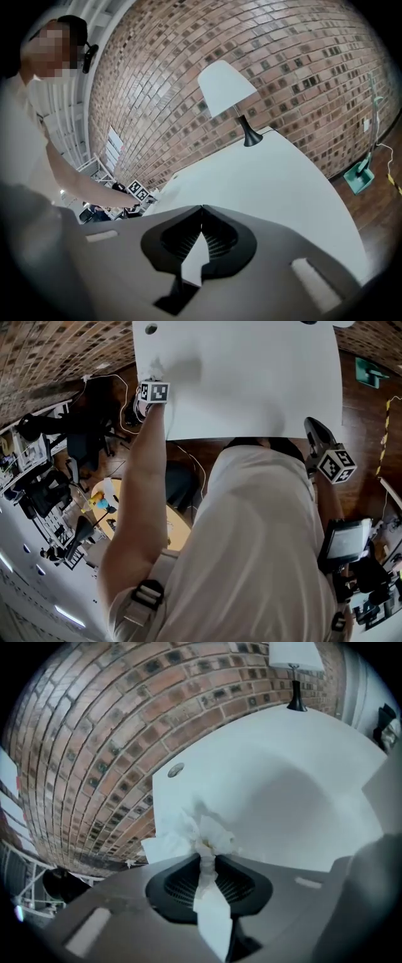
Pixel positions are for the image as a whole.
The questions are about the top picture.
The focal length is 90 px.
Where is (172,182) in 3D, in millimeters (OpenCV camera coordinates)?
(-217, 173, 688)

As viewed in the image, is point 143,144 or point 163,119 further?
point 143,144

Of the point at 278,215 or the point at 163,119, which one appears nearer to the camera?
the point at 278,215

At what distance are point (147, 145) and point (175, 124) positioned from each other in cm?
39.6

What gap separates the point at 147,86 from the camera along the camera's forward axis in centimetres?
52.5

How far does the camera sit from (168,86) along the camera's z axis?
0.495 m

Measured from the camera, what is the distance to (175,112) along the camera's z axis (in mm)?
577

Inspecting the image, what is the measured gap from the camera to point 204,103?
1.640 feet

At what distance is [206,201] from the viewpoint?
0.294 meters

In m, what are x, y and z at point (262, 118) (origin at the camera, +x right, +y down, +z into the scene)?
(0.339, -0.223, 0.444)

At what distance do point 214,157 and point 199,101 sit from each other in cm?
34.7

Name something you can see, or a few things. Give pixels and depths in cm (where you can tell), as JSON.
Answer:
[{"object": "white-shaded lamp", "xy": [229, 94], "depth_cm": 27.5}, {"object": "wooden floor", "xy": [377, 210]}, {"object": "brick wall", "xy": [283, 57]}]

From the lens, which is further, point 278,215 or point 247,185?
point 247,185

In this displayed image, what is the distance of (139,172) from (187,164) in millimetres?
801

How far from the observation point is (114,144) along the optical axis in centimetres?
100.5

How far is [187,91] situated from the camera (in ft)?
1.601

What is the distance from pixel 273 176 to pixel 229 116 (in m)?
0.412

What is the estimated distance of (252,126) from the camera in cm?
48.5
